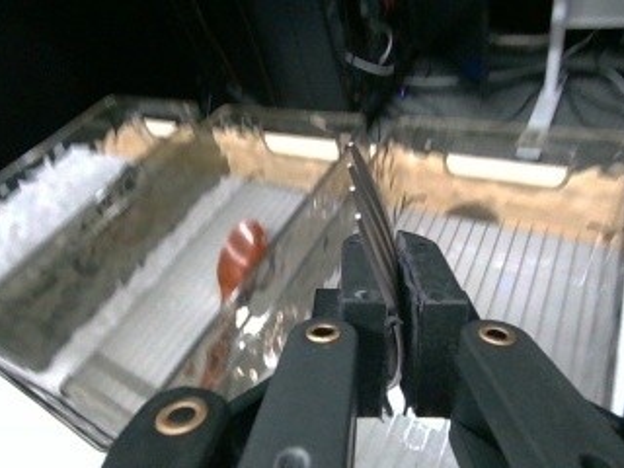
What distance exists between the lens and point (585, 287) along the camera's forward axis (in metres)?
0.256

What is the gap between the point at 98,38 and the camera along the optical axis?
1.106 meters

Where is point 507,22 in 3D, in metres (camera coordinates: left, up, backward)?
(-0.813, 0.877, -1.690)

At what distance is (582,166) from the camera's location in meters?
0.258

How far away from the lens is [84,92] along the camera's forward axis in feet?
3.543

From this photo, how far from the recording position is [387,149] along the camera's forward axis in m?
0.309

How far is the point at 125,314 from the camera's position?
1.180 ft

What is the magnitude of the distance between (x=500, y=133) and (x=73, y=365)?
358 millimetres

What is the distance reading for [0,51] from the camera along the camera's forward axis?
35.85 inches

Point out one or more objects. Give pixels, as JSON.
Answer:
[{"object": "thin metal utensil", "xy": [369, 209]}]

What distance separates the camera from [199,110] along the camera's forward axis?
0.418 metres

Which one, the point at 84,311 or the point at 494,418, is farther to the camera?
the point at 84,311

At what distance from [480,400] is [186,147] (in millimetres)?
382

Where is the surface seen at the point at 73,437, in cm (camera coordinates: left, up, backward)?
(16.0, -13.7, -29.6)

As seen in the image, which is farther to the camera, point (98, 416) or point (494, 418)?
point (98, 416)

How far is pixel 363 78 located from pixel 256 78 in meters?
0.373

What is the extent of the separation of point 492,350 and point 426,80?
1.796 meters

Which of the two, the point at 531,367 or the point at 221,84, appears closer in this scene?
the point at 531,367
